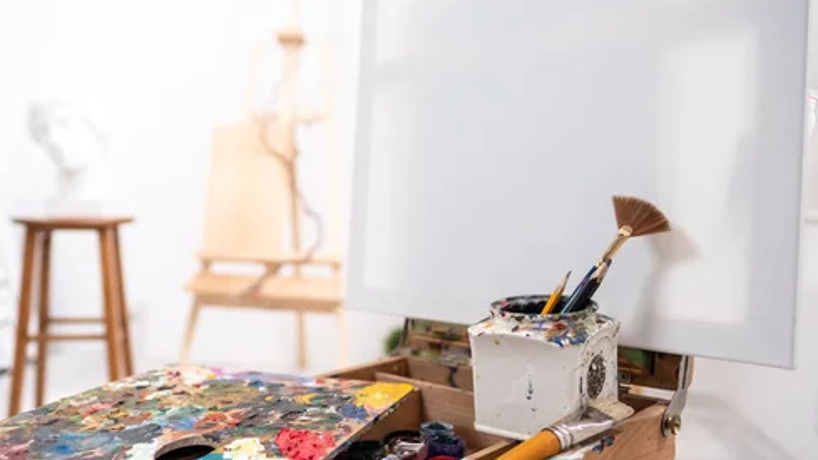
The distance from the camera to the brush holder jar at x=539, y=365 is 82.1 centimeters.
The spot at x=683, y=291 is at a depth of 85.6 centimeters.
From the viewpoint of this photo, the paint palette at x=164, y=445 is 76.3 centimeters away.
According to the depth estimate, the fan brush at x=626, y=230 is 85.1 centimeters from the camera.
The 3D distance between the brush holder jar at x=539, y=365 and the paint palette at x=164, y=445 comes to 27.1 centimeters.
